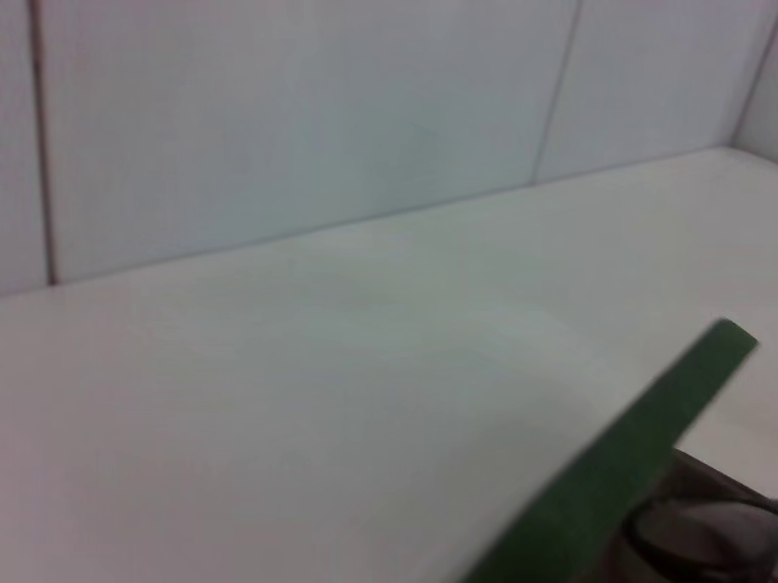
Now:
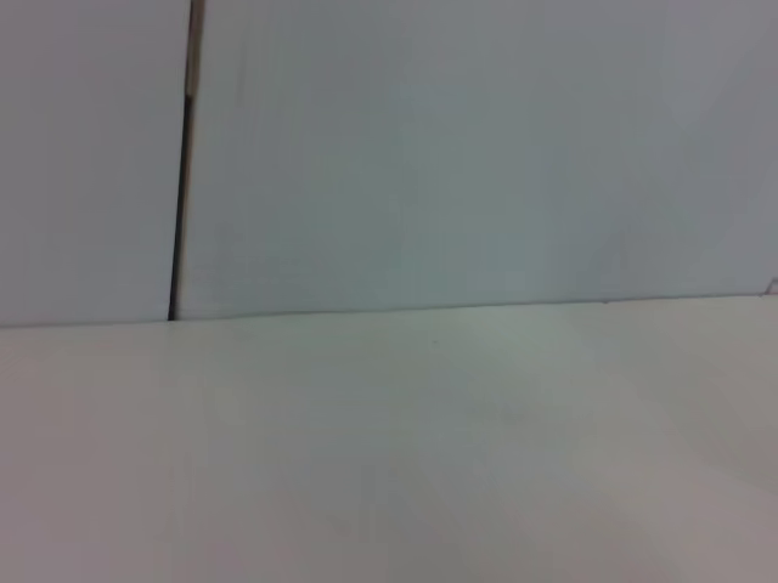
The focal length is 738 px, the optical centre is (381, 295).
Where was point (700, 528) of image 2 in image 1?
[533, 348]
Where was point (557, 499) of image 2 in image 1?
[428, 352]
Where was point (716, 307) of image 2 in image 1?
[499, 205]
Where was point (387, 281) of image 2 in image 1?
[239, 227]
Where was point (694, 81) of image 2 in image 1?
[446, 17]
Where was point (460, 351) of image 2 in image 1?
[318, 271]
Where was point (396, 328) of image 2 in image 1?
[259, 264]
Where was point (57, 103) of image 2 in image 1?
out of view
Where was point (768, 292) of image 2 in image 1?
[533, 187]
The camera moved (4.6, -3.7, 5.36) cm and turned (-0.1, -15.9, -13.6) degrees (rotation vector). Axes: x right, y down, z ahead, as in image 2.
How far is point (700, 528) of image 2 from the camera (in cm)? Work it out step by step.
Match in image 1: (533, 348)
Lens distortion: small
Without the rotation = (533, 348) rotated by (0.1, 15.9, 13.6) degrees = (744, 416)
Shift in y = 416 − 528 = -112 px
Pixels from centre = 416 − 295 = 121 px
Depth = (focal length × move down − pixels from centre × move ahead) / shift = (738 × (-3.7) − 121 × 5.36) / (-112) = (-2730.6 − 648.56) / (-112) = -3379.16 / (-112) = 30.2 cm
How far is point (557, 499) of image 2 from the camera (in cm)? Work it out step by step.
Match in image 1: (428, 352)
Lens distortion: small
Without the rotation = (428, 352) rotated by (0.1, 15.9, 13.6) degrees = (625, 389)
Shift in y = 389 − 499 = -110 px
Pixels from centre = 389 − 295 = 94 px
Depth = (focal length × move down − pixels from centre × move ahead) / shift = (738 × (-3.7) − 94 × 5.36) / (-110) = (-2730.6 − 503.84) / (-110) = -3234.44 / (-110) = 29.4 cm
